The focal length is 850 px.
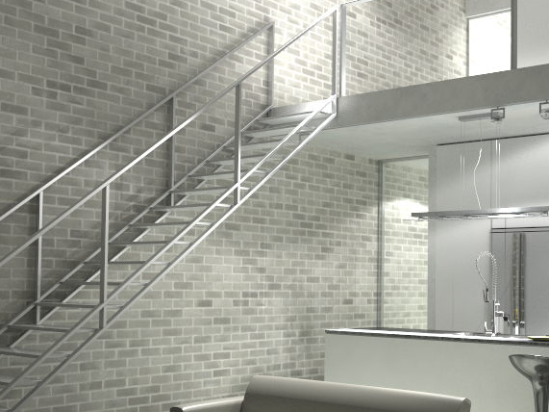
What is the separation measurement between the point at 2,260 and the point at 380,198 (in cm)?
603

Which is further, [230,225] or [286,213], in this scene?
[286,213]

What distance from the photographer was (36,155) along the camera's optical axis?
702 centimetres

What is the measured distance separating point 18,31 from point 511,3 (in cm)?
418

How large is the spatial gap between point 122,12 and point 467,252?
172 inches

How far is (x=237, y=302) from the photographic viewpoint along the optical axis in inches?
345

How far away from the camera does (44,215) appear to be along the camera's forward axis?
7.05 meters

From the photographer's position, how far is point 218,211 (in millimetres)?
8614

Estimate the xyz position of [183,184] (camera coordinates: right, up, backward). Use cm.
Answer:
(-88, 21, -826)

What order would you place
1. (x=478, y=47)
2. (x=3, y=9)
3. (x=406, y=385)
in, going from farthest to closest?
(x=478, y=47) → (x=406, y=385) → (x=3, y=9)

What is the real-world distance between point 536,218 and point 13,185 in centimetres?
517

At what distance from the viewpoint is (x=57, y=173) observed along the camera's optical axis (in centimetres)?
717

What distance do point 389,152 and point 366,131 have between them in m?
1.46

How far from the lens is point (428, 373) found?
730 cm

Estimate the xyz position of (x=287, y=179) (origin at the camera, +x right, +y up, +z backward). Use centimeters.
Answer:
(15, 29, -948)

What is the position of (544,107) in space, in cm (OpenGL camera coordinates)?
(239, 87, -757)

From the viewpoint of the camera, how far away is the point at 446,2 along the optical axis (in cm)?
1240

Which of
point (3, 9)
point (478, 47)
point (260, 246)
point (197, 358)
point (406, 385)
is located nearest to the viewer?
point (3, 9)

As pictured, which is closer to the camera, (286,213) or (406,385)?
(406,385)

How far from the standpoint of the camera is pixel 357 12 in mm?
10661

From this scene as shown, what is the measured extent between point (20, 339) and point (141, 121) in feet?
7.60

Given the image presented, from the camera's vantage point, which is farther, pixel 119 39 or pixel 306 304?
pixel 306 304

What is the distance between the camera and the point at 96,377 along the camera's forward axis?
290 inches
